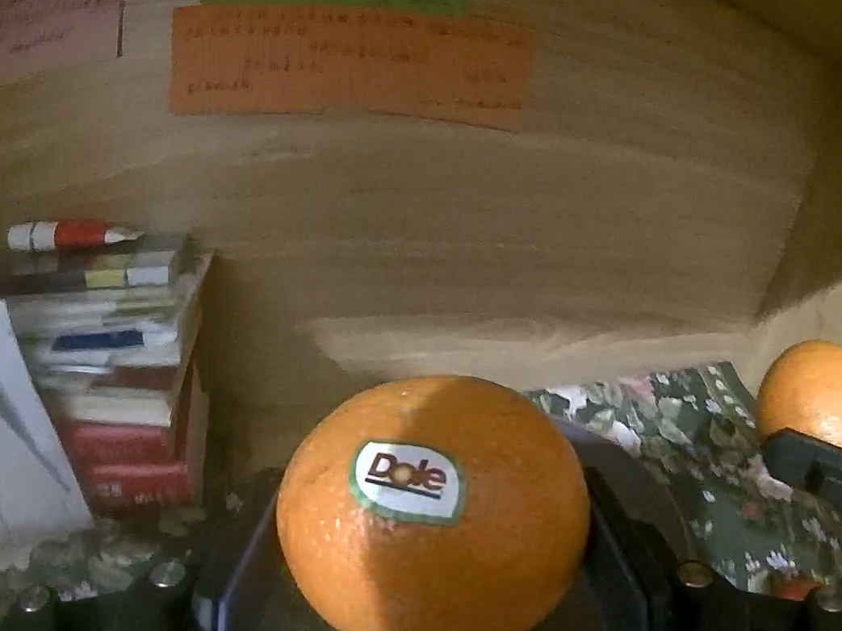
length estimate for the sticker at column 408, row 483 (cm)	2.0
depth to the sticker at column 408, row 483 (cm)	8.4
